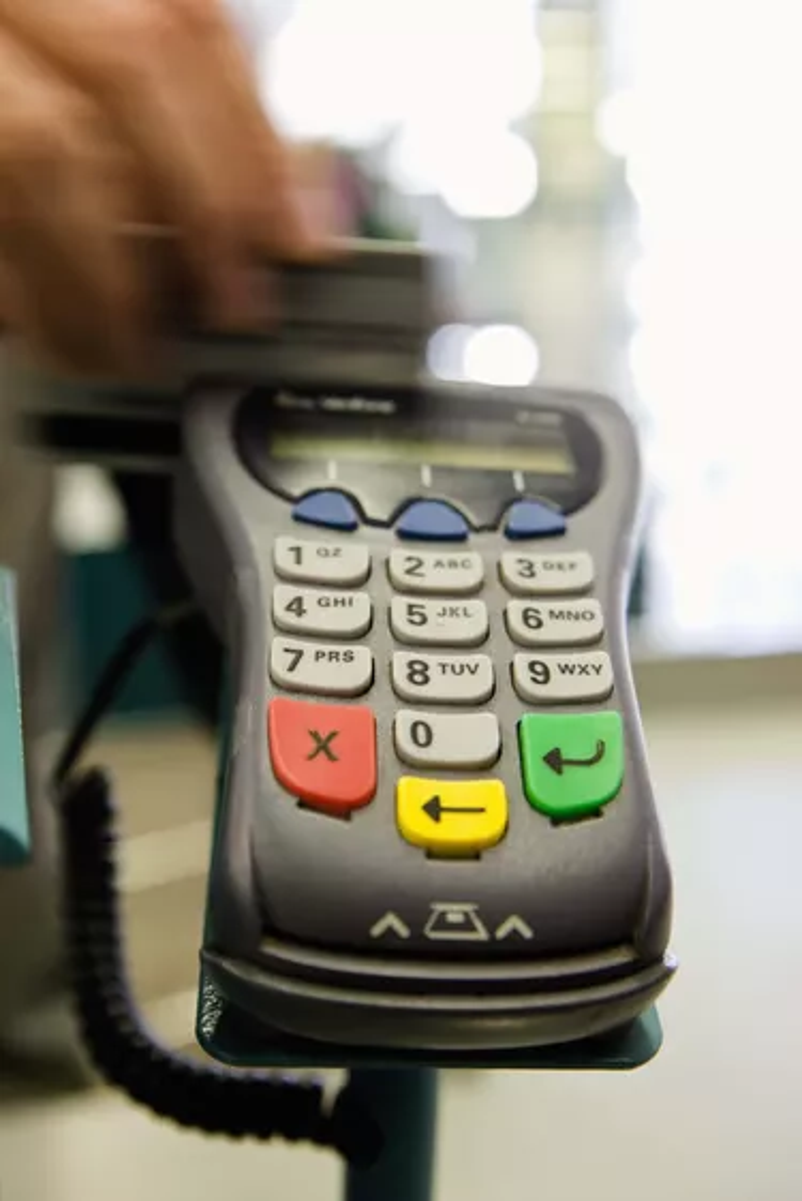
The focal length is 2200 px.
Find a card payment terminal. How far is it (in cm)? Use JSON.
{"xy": [426, 714], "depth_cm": 43.8}
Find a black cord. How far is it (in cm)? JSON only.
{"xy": [114, 994], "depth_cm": 56.4}
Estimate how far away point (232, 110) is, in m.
0.55
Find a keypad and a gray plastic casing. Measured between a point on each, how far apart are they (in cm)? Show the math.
Keypad: at (443, 687), depth ≈ 44.4 cm
Gray plastic casing: at (362, 862), depth ≈ 41.2 cm
Difference across the image ≈ 3.5 cm
Depth difference = 44.4 - 41.2 = 3.2 cm
Total distance = sqrt(difference across the image^2 + depth difference^2) = sqrt(3.5^2 + 3.2^2) = 4.7 cm
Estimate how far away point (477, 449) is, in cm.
51.3
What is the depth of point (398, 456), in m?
0.51
